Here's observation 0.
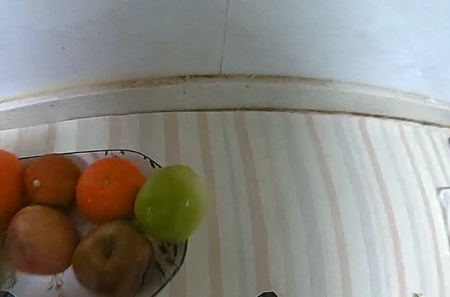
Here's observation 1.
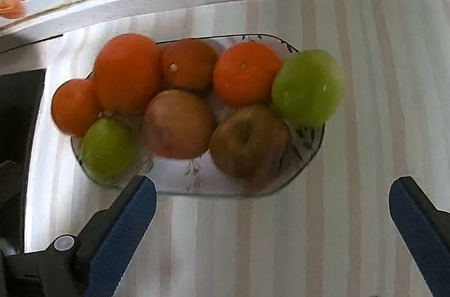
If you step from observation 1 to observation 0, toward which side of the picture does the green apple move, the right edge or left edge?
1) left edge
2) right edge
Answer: 1) left edge
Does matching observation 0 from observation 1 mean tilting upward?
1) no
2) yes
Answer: 2) yes
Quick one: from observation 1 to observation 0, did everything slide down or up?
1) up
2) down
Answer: 2) down
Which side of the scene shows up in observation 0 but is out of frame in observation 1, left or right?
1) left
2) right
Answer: 2) right
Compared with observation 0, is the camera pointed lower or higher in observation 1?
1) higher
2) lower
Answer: 2) lower
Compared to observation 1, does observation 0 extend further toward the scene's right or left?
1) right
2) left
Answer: 1) right
